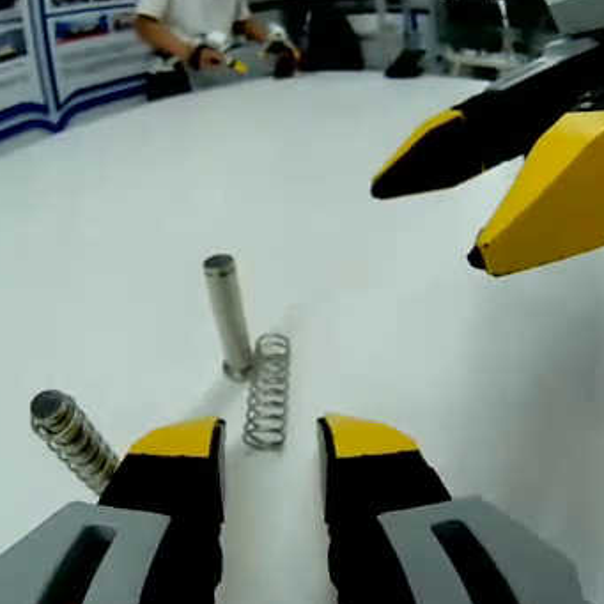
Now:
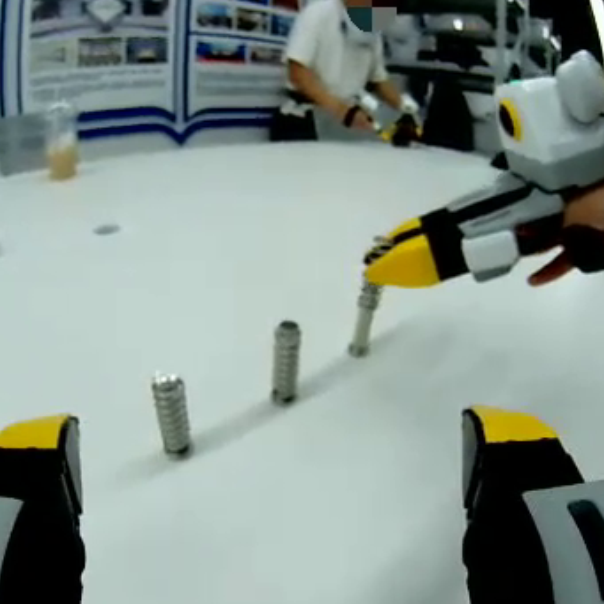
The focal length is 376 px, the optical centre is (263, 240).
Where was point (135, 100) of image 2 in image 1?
[3, 101]
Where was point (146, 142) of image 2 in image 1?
[18, 143]
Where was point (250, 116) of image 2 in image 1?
[123, 86]
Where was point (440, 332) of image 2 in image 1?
[372, 300]
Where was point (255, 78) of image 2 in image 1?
[121, 47]
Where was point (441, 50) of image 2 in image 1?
out of view
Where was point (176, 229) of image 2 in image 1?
[12, 236]
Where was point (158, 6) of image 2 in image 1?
out of view
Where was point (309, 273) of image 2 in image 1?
[165, 253]
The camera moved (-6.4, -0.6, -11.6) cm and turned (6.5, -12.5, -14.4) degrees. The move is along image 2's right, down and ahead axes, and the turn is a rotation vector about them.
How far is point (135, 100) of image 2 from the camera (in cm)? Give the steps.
Same point in image 1: (3, 101)
Lens distortion: too large to triangulate
Depth by eye ≈ 204.7 cm
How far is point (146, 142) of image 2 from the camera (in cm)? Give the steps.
Same point in image 1: (18, 143)
Lens distortion: too large to triangulate
Depth by eye ≈ 219.8 cm
